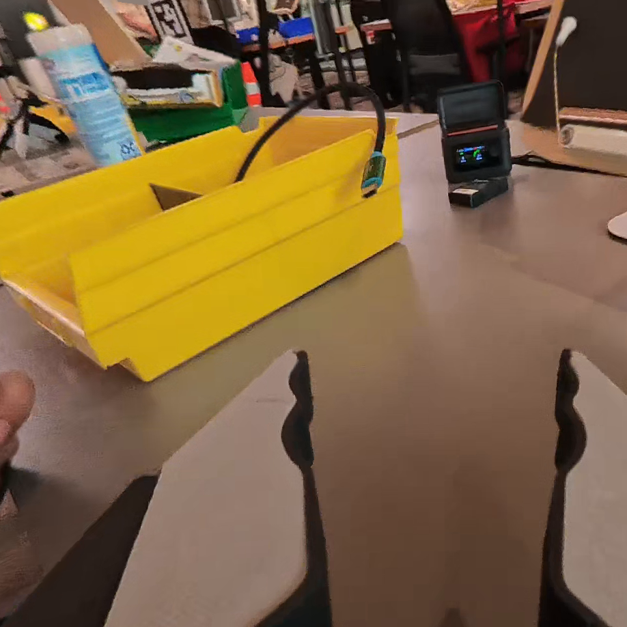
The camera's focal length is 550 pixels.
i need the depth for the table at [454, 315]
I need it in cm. Maybe 38.6 cm.
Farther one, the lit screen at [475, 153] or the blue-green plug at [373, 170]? The lit screen, by depth.
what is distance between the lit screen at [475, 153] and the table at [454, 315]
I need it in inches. 12.2 in or so.
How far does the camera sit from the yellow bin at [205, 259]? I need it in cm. Somewhere near 41.4 cm.
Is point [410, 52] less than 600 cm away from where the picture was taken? yes
